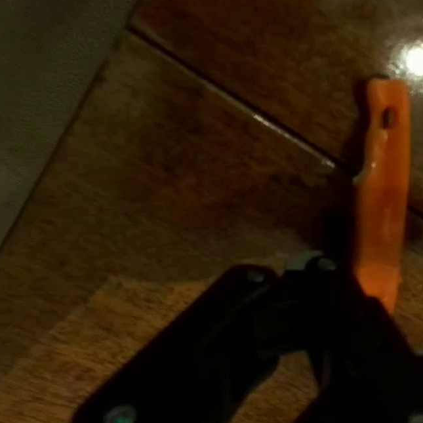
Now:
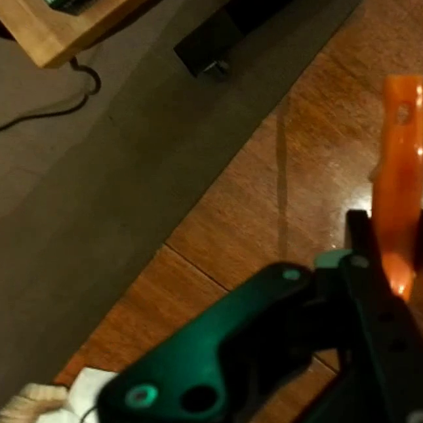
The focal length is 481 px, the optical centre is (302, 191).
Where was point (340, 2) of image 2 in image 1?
out of view
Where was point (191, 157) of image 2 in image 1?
[88, 43]
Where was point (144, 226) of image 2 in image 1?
[38, 150]
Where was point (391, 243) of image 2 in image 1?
moved
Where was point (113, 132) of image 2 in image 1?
out of view
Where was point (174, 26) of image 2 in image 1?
out of view
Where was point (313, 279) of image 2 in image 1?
on the gripper
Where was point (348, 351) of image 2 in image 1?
on the gripper
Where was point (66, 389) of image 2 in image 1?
out of view
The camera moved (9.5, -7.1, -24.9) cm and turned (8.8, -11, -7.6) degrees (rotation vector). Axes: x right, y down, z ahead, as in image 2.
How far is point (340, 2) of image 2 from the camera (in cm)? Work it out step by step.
Same point in image 1: out of view, so can't triangulate
Depth ~ 105.8 cm
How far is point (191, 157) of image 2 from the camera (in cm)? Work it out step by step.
Same point in image 1: (88, 43)
Lens distortion: small
Without the rotation = (88, 43) rotated by (-8.8, 11, 7.6) degrees = (211, 109)
Shift in y = 109 - 157 = -48 px
Pixels from centre = 109 - 191 = -82 px
Depth = (focal length * move down - pixels from centre * move ahead) / shift = (481 * (-7.1) - (-82) * (-24.9)) / (-48) = (-3415.1 - 2041.8) / (-48) = -5456.9 / (-48) = 113.7 cm
